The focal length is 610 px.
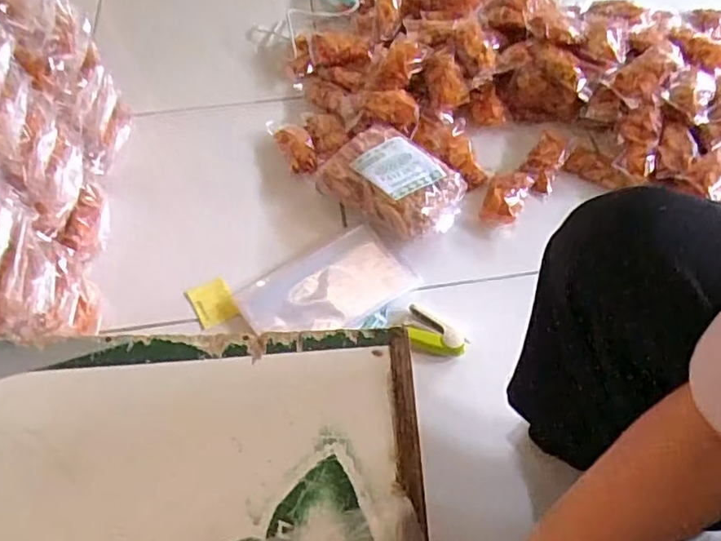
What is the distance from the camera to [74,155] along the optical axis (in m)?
0.766

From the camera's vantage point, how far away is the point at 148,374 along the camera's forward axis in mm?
541

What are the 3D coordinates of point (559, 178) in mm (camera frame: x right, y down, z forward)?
(289, -133, 866)

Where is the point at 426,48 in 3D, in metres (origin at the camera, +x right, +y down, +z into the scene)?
(0.105, -0.349, 0.958)

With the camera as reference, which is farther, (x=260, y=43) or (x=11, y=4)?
(x=260, y=43)

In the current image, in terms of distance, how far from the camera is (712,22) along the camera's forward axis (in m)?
0.986

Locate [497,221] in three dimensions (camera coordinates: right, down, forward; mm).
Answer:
(190, -68, 834)

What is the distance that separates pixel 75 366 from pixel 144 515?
0.147 m

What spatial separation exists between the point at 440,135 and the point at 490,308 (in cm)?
29.6

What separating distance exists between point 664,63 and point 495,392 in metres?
0.576

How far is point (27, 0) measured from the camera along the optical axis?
0.707m

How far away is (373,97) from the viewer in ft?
2.999

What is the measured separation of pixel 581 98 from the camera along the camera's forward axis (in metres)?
0.896

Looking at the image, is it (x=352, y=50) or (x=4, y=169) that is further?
(x=352, y=50)

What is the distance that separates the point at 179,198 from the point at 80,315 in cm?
32.5

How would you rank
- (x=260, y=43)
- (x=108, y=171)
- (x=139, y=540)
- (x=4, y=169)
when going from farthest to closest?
(x=260, y=43)
(x=108, y=171)
(x=4, y=169)
(x=139, y=540)

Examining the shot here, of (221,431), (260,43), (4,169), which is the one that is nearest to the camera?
(221,431)

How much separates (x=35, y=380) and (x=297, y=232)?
15.62 inches

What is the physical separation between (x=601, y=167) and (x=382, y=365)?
49.7 centimetres

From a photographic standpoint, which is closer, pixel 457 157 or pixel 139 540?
pixel 139 540

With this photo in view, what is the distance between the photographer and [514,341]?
71.4 centimetres

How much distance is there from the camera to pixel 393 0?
1058 millimetres

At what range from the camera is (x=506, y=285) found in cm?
78.3
